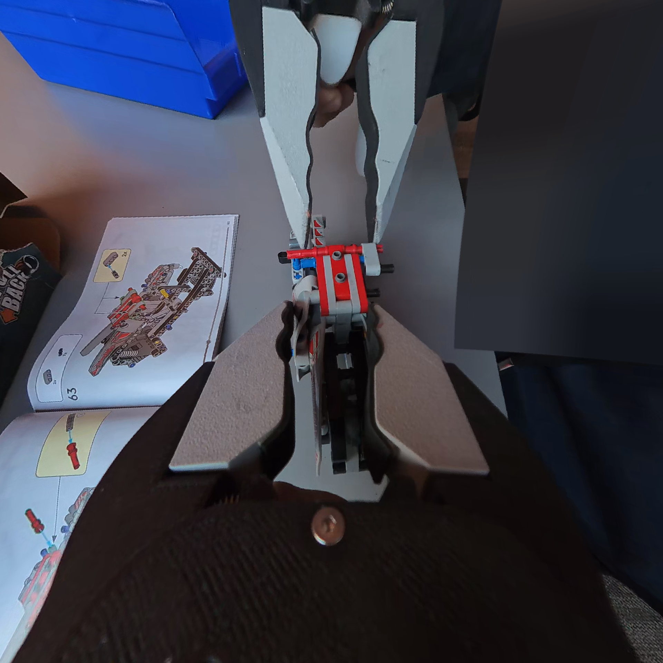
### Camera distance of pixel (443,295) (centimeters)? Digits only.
25

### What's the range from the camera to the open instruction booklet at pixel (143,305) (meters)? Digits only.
0.24

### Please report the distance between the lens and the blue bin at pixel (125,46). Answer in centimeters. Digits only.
30

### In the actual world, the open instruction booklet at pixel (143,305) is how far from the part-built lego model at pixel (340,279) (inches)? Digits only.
8

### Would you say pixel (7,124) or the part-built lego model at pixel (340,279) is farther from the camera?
pixel (7,124)

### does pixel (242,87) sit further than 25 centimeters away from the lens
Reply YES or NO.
YES.

